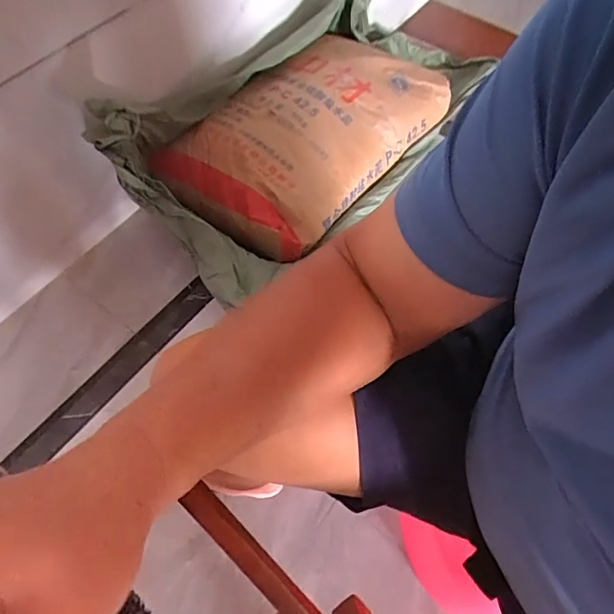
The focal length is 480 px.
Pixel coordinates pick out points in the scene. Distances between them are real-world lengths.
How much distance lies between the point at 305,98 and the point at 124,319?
0.625 meters

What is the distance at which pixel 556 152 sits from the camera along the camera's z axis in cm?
21.8

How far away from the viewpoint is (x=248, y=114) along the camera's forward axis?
1.036 meters

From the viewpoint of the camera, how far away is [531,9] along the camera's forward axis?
1.502m

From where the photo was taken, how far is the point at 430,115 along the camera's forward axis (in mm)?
1152

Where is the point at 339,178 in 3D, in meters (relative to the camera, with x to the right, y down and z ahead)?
(0.069, -0.274, 1.022)

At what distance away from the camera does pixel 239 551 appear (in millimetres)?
484

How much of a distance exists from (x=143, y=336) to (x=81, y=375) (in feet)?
0.464

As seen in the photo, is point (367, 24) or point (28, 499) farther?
point (367, 24)

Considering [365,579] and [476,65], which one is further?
[476,65]

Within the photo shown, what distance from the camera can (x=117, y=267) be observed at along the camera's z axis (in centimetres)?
104.0

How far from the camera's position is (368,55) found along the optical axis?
46.13 inches

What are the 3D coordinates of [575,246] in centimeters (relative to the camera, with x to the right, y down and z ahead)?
(12.2, -2.8, 22.0)

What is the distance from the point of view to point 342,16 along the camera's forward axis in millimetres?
1185

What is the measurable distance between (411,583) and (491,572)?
456 mm

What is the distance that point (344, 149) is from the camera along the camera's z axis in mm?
1032

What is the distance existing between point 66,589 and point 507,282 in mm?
256

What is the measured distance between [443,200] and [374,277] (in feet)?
0.237

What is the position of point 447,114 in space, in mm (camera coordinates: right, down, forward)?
(350, -479, 1199)

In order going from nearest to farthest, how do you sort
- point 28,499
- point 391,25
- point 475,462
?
point 28,499, point 475,462, point 391,25

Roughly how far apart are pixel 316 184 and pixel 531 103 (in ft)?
2.592

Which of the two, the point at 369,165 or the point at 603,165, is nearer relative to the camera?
the point at 603,165

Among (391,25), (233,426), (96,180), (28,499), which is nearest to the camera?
(28,499)
